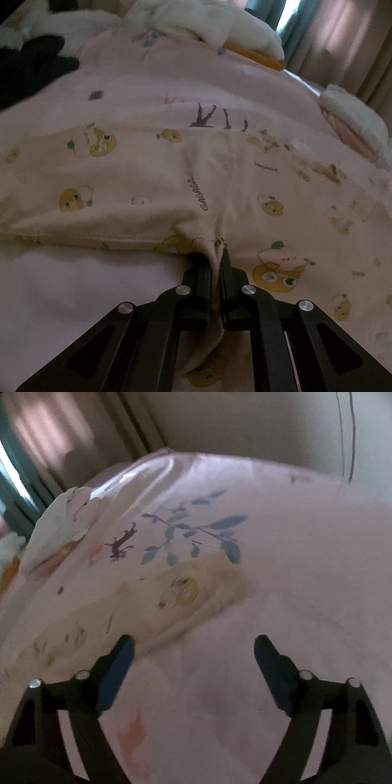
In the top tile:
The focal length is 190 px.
Taking depth into account, the duck-print garment at pixel 140,181 and pixel 204,155 are 6.6 cm apart.
Pixel 327,209 lies at roughly 16.6 cm from the camera.
The camera sees the duck-print garment at pixel 140,181 at a depth of 12.9 cm.
From the lens, pixel 326,166 is about 23.7 cm away.
The z-distance from the camera to pixel 260,198 is 14.9 cm.
The camera is separated from pixel 204,155 by 16.7 cm.
Of pixel 304,152 and pixel 63,147, the one nearer the lens is pixel 63,147.
The real-world distance between pixel 304,152 and pixel 63,147 is approximately 30.5 cm.
